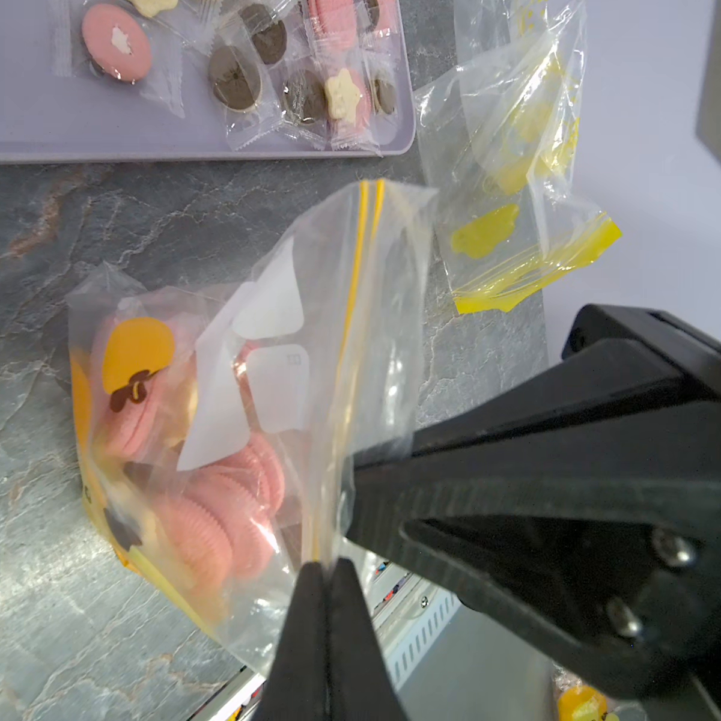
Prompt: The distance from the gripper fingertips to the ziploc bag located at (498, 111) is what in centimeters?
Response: 37.2cm

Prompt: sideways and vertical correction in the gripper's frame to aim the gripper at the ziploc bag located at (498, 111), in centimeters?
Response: right: 15.1cm, up: 10.5cm

